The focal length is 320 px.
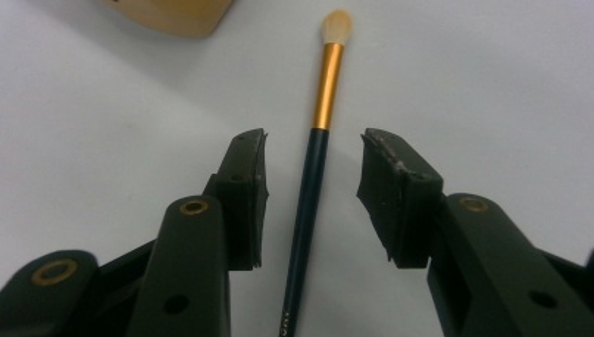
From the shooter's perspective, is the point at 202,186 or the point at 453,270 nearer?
the point at 453,270

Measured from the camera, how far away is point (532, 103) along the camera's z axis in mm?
132

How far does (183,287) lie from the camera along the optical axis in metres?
0.053

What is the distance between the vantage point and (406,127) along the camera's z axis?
0.132 metres

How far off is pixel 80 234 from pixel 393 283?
5.11 inches

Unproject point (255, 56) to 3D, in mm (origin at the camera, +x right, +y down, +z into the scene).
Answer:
(-17, -47, 132)

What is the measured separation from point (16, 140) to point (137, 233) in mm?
64

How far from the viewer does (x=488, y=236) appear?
0.208 ft

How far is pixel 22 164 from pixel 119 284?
0.343 feet

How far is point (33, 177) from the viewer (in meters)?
0.130

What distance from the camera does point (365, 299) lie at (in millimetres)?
130

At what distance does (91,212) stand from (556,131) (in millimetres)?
194

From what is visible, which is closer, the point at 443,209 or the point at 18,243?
the point at 443,209

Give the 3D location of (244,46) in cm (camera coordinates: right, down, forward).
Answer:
(-2.2, -5.1, 13.3)

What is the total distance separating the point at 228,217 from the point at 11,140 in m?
0.118

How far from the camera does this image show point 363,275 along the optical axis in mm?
130

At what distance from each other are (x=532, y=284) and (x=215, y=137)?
0.111 m

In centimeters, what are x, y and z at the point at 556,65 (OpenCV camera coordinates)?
(10.8, -4.3, 13.3)

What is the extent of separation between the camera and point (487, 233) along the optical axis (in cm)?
6.4

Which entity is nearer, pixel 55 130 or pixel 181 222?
pixel 181 222

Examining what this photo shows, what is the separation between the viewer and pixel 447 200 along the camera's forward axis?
7.4 cm
